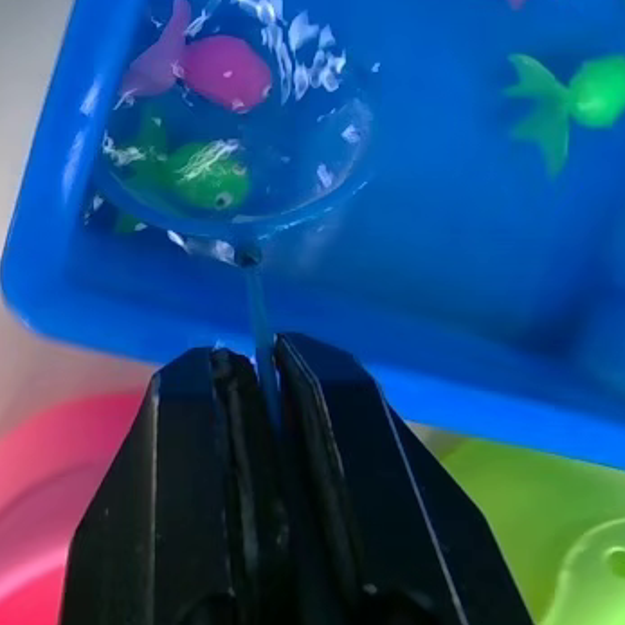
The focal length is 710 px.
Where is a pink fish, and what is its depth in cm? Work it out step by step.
Pixel: (222, 74)
Endpoints: (150, 45), (248, 110)
Apparent size = sqrt((248 - 150)**2 + (110 - 45)**2) = 118 px
Physical size ~ 2.8 cm
Distance from the camera = focal length * physical size / apparent size = 710 * 2.8 / 118 = 16.8 cm
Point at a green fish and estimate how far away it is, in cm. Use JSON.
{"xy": [206, 173], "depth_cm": 17.4}
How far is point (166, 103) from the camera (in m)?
0.17
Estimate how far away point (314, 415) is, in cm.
7.1
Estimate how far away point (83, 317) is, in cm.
12.3
